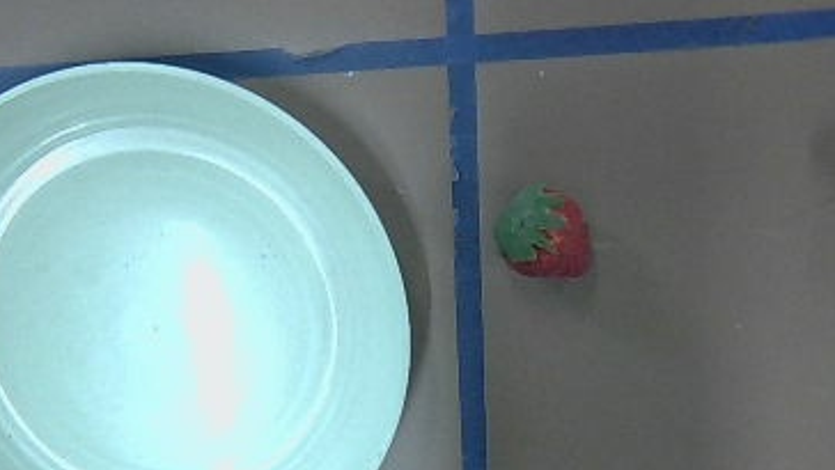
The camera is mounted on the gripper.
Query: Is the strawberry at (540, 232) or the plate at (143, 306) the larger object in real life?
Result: The plate.
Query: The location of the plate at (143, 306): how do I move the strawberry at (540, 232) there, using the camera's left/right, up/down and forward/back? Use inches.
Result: 5.7 inches left; 0.9 inches down; 1.6 inches forward.
